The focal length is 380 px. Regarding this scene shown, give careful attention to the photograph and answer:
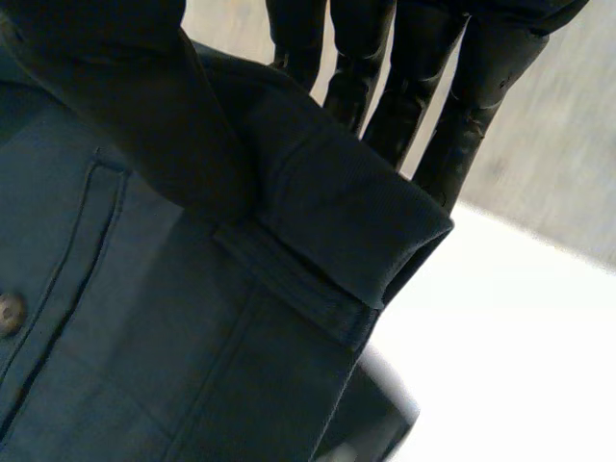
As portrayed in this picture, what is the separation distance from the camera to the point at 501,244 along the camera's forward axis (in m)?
0.51

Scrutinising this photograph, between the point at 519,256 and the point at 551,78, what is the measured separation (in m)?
0.23

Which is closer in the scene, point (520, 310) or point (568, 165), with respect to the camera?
point (520, 310)

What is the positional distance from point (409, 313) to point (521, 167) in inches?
12.24

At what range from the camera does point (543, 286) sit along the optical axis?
1.491 feet

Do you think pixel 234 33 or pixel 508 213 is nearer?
pixel 508 213

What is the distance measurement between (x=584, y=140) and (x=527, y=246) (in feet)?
0.51

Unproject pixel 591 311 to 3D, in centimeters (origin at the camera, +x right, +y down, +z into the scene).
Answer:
(33.1, 9.6, 43.3)

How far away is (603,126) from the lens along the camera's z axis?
47.4cm

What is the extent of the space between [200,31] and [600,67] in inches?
25.91

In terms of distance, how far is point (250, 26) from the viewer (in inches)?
26.75

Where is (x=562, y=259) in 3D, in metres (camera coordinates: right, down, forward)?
(0.355, 0.043, 0.517)

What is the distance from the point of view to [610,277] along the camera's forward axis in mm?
505

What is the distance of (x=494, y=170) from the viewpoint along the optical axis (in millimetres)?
556

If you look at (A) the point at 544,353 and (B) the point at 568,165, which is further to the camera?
(B) the point at 568,165

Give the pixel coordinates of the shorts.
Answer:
(318, 231)

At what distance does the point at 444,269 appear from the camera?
0.44 meters

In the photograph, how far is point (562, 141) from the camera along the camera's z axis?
0.50 meters

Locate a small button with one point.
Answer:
(10, 312)
